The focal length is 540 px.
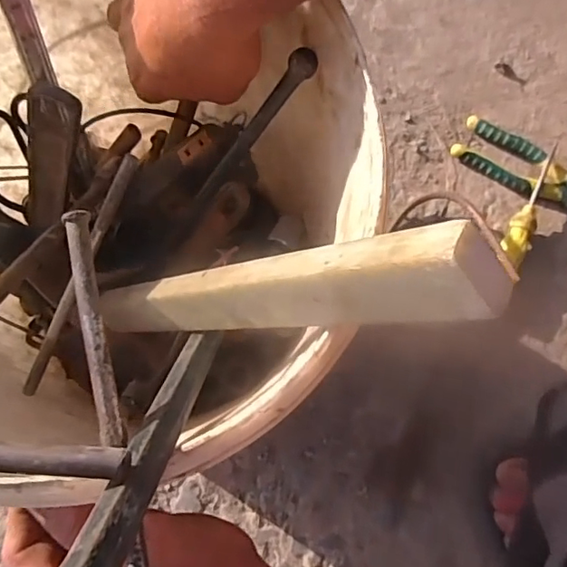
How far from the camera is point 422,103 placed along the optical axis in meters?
0.625

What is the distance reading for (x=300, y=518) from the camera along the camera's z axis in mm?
529

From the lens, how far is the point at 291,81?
283 millimetres

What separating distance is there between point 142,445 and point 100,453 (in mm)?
22

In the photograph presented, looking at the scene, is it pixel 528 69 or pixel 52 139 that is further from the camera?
pixel 528 69

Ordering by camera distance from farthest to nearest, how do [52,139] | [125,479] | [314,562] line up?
[314,562], [52,139], [125,479]

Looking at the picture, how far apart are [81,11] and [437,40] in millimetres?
445

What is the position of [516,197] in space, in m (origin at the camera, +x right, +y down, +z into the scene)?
(0.258, -0.096, 0.599)

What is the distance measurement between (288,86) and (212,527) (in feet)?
0.796

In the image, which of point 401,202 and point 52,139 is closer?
point 52,139

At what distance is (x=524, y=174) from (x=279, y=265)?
1.654 feet

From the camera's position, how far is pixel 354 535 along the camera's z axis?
530 millimetres

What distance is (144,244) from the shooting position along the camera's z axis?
16.05 inches

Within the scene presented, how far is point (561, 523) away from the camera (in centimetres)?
21.6

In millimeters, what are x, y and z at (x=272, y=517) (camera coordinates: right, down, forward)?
(-11, 218, 529)

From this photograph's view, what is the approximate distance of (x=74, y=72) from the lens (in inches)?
16.47

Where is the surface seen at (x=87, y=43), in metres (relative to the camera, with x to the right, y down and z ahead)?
(-0.148, -0.181, 0.393)

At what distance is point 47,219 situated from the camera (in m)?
0.401

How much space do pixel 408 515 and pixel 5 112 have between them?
1.644 feet

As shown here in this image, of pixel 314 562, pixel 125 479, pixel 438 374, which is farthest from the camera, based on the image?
pixel 438 374

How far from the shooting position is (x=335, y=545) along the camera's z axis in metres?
0.528

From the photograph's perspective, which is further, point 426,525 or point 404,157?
point 404,157
